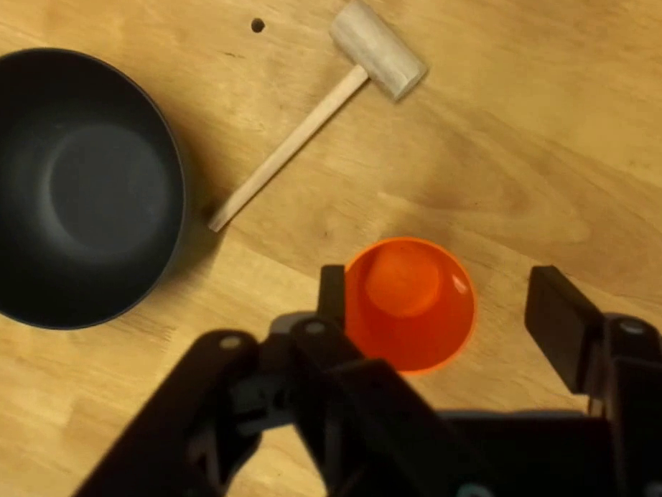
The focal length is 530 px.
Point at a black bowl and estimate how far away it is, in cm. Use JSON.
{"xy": [57, 187], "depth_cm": 38.5}
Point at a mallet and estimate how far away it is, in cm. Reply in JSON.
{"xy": [297, 140], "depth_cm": 35.6}
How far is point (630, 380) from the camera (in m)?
0.10
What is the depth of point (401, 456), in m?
0.08
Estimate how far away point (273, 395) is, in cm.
11.4
